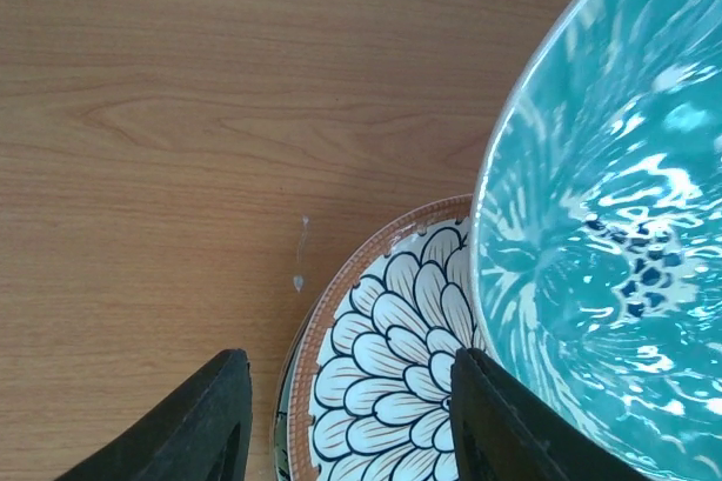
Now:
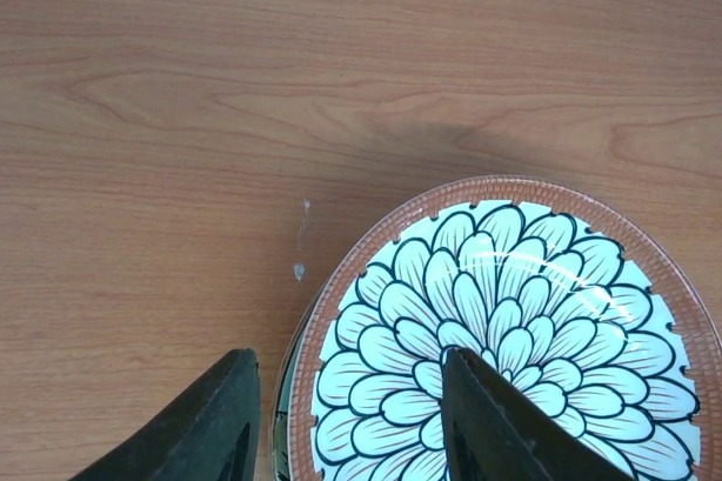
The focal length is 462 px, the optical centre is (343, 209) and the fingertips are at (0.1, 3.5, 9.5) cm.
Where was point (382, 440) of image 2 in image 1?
[375, 439]
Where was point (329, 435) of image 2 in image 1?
[326, 434]
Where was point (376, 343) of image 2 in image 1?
[369, 349]
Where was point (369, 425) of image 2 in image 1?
[363, 425]
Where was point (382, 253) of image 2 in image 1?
[374, 266]
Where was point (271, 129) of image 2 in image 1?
[272, 151]
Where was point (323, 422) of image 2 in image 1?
[320, 421]
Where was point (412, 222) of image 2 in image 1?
[401, 238]
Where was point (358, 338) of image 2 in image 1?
[352, 344]
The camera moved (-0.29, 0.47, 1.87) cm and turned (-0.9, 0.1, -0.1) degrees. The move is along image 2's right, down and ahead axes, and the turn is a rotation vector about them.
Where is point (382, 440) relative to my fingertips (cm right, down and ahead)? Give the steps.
In image 1: (375, 439)
Lens distortion: small
Without the rotation = (375, 439) rotated by (0.9, -0.1, 0.1) degrees = (374, 430)
Shift in y = 430 - 440 = -10 px
Pixels from centre = 430 - 209 = 221 px
Depth = (focal length * move down - pixels from centre * move ahead) / shift = (462 * 0.47 - 221 * 1.87) / (-10) = (217.14 - 413.27) / (-10) = -196.13 / (-10) = 19.6 cm
Right of the camera = (x - centre x) * depth / focal length = (382 - 343) * 19.6 / 462 = 1.7 cm
Down from the camera = (y - centre y) * depth / focal length = (440 - 209) * 19.6 / 462 = 9.8 cm
Offset = (right, down, depth) - fingertips = (1.7, 9.8, 19.6) - (0.1, 3.5, 9.5) = (1.6, 6.3, 10.1) cm
Would the fingertips close on that exact spot? no
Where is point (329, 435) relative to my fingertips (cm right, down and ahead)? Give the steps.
In image 1: (326, 434)
Lens distortion: small
Without the rotation = (326, 434) rotated by (0.9, -0.1, 0.1) degrees = (325, 425)
Shift in y = 425 - 435 = -10 px
Pixels from centre = 425 - 209 = 216 px
Depth = (focal length * move down - pixels from centre * move ahead) / shift = (462 * 0.47 - 216 * 1.87) / (-10) = (217.14 - 403.92) / (-10) = -186.78 / (-10) = 18.7 cm
Right of the camera = (x - centre x) * depth / focal length = (329 - 343) * 18.7 / 462 = -0.6 cm
Down from the camera = (y - centre y) * depth / focal length = (435 - 209) * 18.7 / 462 = 9.1 cm
Offset = (right, down, depth) - fingertips = (-0.6, 9.1, 18.7) - (0.1, 3.5, 9.5) = (-0.7, 5.6, 9.2) cm
Would the fingertips close on that exact spot? no
